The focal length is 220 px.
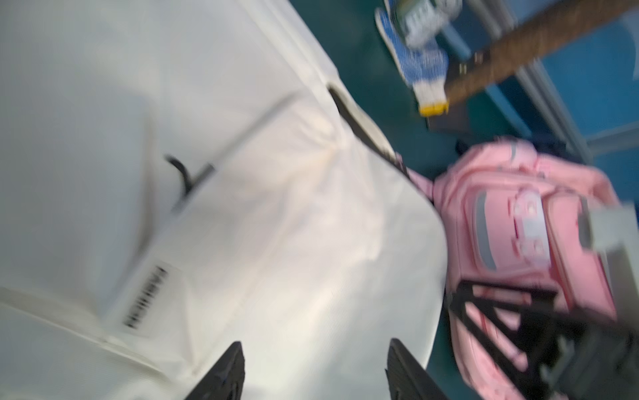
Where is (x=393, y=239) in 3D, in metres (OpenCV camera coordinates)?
(0.093, 0.033, 0.270)

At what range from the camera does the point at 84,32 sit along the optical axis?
14.5cm

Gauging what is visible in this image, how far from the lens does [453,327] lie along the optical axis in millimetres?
323

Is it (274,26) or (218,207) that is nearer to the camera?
(218,207)

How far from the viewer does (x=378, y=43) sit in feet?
1.014

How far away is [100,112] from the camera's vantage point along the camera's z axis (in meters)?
0.145

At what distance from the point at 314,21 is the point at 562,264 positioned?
1.562ft

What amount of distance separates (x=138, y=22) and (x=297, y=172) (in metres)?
0.150

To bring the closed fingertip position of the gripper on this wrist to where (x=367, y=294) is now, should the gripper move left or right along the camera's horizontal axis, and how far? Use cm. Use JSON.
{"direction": "right", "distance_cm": 5.6}

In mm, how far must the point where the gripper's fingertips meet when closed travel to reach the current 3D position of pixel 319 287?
118

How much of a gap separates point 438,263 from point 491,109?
377 millimetres

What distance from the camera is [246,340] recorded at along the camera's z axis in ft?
0.585

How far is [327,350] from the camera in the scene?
0.214 m

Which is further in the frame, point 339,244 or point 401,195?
point 401,195

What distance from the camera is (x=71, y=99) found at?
0.139m

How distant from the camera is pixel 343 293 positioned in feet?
0.740

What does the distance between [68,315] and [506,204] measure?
480 millimetres

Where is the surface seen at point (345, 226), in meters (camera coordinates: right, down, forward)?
(0.031, 0.015, 0.231)

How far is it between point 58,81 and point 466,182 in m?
0.413

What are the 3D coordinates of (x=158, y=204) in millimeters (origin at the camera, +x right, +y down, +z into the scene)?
(-111, -4, 156)

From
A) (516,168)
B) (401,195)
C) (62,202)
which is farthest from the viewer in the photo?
(516,168)

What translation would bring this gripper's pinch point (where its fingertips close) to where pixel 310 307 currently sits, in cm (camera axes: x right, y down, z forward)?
(-0.5, 3.3, 11.1)

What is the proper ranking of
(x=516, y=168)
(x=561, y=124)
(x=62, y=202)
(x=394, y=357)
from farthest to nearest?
(x=561, y=124), (x=516, y=168), (x=62, y=202), (x=394, y=357)

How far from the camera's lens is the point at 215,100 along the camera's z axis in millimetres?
178

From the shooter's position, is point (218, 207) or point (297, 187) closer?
point (218, 207)

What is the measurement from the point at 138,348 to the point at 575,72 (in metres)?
0.768

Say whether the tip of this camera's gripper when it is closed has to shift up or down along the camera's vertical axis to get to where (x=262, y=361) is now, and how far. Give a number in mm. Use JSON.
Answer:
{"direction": "down", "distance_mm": 65}
